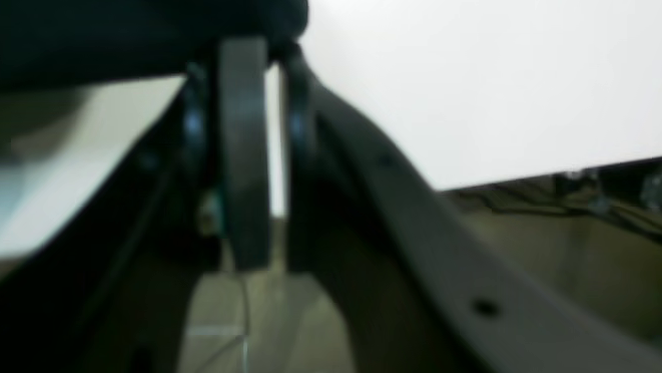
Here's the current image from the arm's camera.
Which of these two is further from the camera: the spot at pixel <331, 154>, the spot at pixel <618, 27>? the spot at pixel <618, 27>
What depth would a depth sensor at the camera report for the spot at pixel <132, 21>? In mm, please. about 126 millimeters
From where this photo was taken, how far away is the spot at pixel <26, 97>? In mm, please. about 126 millimeters
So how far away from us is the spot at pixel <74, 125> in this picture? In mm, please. about 139 millimeters
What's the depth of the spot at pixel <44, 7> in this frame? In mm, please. about 116 millimeters
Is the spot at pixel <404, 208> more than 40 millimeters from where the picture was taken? yes
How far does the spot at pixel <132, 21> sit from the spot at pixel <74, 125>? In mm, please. about 34 millimeters
